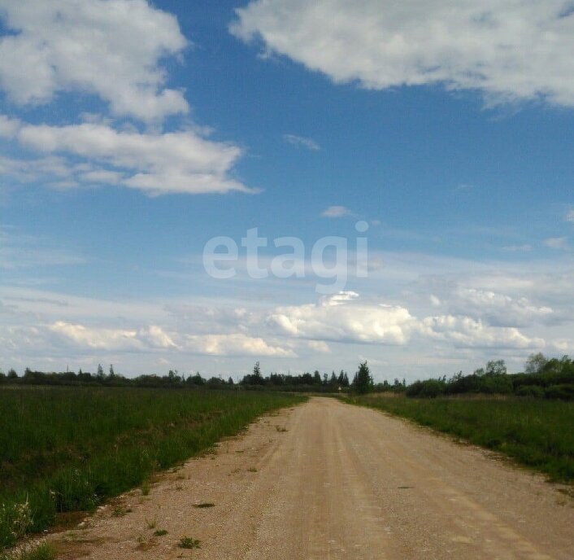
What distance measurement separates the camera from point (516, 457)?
14289 millimetres

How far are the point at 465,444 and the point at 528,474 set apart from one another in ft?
18.2

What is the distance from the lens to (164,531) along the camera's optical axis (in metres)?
7.27

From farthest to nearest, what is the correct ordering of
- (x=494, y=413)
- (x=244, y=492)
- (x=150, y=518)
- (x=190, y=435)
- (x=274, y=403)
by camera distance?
(x=274, y=403) → (x=494, y=413) → (x=190, y=435) → (x=244, y=492) → (x=150, y=518)

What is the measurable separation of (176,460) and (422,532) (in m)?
7.90

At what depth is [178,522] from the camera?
786cm

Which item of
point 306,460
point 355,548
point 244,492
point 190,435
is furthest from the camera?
point 190,435

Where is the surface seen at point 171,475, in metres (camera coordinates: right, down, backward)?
(-2.34, 3.98, -11.81)

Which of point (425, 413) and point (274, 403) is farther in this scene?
point (274, 403)

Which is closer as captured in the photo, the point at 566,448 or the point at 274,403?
the point at 566,448

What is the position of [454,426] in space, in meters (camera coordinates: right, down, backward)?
(6.09, 5.32, -21.12)

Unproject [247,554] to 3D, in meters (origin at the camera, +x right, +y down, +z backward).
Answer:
(-0.43, 3.01, -6.35)

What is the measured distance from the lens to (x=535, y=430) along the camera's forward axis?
649 inches

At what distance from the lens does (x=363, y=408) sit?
40750 millimetres

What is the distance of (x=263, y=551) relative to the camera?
6469mm

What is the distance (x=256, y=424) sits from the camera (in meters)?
24.3

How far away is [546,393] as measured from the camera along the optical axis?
49.1 metres

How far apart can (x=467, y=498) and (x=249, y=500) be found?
3431 millimetres

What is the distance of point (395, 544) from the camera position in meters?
6.59

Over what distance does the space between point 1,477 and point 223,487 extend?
21.4ft

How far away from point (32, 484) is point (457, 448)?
35.3 feet

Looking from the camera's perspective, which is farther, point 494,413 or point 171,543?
point 494,413

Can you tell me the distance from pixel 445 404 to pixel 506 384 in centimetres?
2966
